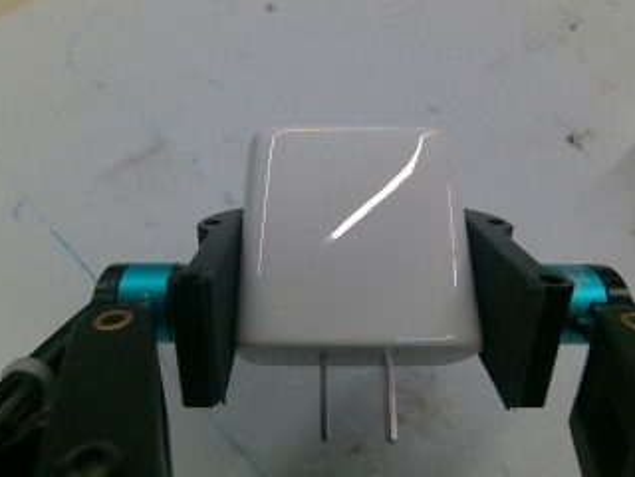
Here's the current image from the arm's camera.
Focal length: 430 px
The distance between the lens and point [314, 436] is 0.123 m.
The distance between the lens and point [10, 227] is 0.156 m.
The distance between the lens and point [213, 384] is 0.079 m.
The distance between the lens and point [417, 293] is 0.089 m.
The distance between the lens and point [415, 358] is 0.091 m.
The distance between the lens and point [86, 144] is 0.175 m.
